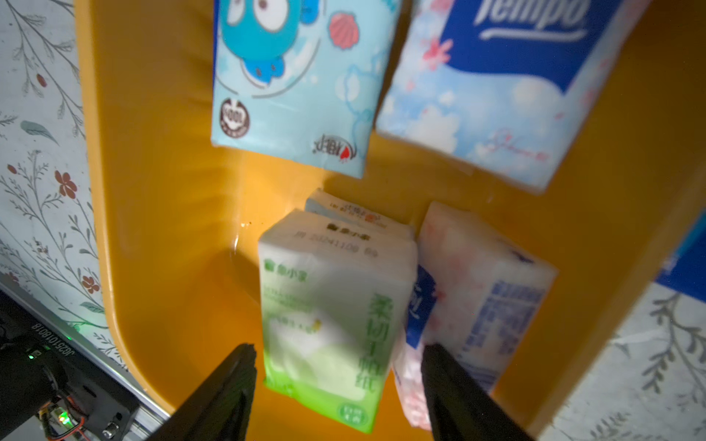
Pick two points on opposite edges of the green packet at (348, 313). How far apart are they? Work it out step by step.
True span ~ 5.2 cm
Edge pixels: (260, 288), (401, 329)
Span in the image = sqrt((401 - 260)**2 + (329 - 288)**2) = 147 px
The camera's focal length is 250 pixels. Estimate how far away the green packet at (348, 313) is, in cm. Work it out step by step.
Depth = focal length * true span / span in the image = 250 * 5.2 / 147 = 8.8 cm
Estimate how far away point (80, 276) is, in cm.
20.1
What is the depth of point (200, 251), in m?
0.14
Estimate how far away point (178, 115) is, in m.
0.10
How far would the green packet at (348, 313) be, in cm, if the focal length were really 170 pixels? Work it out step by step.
Depth = focal length * true span / span in the image = 170 * 5.2 / 147 = 6.0 cm
